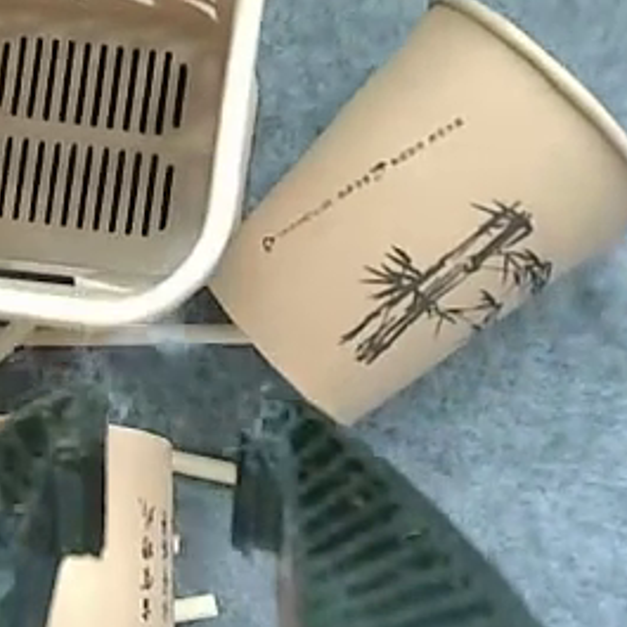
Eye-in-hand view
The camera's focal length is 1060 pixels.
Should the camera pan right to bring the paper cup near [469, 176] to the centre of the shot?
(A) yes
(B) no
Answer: A
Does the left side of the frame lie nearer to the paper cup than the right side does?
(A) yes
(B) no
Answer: B
